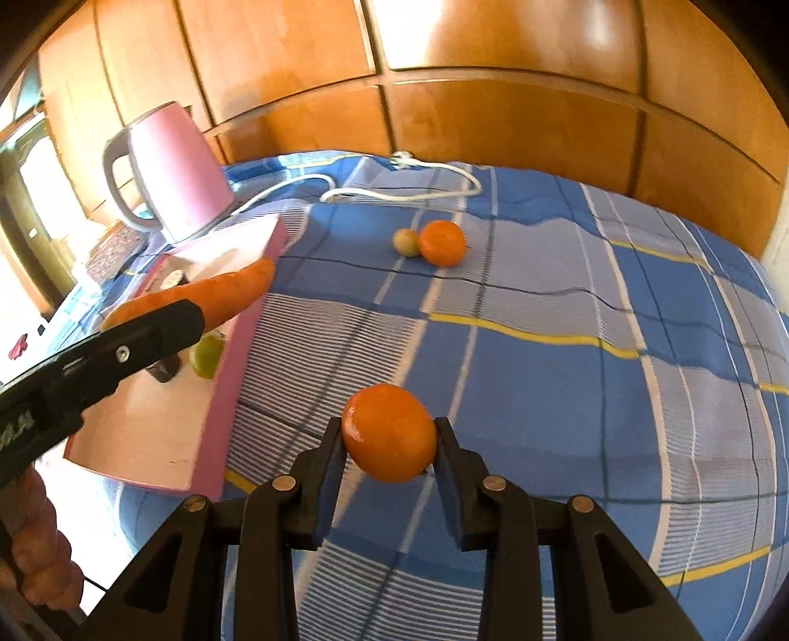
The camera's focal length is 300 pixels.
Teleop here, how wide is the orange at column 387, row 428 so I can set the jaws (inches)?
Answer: The real-world width of the orange at column 387, row 428 is close to 1.2 inches.
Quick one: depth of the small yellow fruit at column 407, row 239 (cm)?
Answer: The camera sees the small yellow fruit at column 407, row 239 at a depth of 25.5 centimetres.
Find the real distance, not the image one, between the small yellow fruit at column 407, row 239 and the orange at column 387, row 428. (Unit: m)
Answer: distance from the small yellow fruit at column 407, row 239 to the orange at column 387, row 428 is roughly 0.196 metres
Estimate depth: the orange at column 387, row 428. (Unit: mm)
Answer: The distance between the lens and the orange at column 387, row 428 is 100 millimetres.
